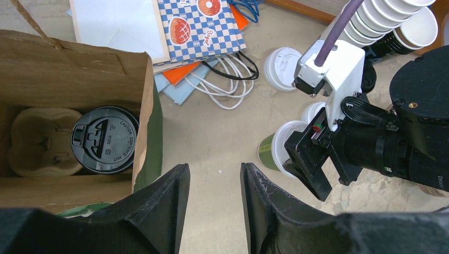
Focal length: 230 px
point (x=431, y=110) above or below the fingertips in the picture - above
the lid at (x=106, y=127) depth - 27.7 cm
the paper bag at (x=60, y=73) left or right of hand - left
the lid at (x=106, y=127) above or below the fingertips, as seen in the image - above
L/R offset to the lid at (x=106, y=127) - 14.0 cm to the left
